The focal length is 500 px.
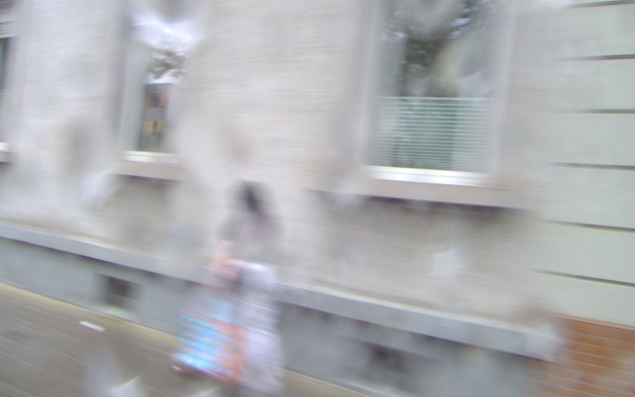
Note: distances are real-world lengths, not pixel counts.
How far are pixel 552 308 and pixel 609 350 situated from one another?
0.40 meters

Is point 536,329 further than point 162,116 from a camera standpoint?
No

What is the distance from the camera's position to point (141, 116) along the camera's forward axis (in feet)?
19.9

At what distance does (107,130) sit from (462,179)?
3943 millimetres

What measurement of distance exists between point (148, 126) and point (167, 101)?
7.07ft

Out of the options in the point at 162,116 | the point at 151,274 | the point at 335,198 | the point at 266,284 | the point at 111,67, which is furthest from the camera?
the point at 162,116

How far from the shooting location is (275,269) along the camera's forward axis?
13.3ft

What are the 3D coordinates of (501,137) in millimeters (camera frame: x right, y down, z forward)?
(1312, -411, 3650)

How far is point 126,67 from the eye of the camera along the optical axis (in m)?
5.82

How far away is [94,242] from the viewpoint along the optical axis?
219 inches

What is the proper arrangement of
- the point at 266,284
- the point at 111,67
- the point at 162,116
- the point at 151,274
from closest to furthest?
the point at 266,284, the point at 151,274, the point at 111,67, the point at 162,116

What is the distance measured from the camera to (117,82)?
5.70 metres

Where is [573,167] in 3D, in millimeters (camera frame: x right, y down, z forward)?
(1707, -197, 3418)

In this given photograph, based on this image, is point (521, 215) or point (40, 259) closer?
point (521, 215)

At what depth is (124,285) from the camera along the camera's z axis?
214 inches

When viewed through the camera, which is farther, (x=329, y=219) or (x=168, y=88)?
(x=168, y=88)

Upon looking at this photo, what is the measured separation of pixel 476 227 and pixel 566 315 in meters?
0.81

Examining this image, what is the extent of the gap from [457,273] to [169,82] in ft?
20.0

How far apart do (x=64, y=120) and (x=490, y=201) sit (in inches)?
199

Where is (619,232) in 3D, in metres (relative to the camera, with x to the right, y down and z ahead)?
(1.94, 0.21, 3.28)

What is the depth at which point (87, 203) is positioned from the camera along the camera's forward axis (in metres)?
5.75

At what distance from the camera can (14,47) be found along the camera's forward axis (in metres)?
6.70

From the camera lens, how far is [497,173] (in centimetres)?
364
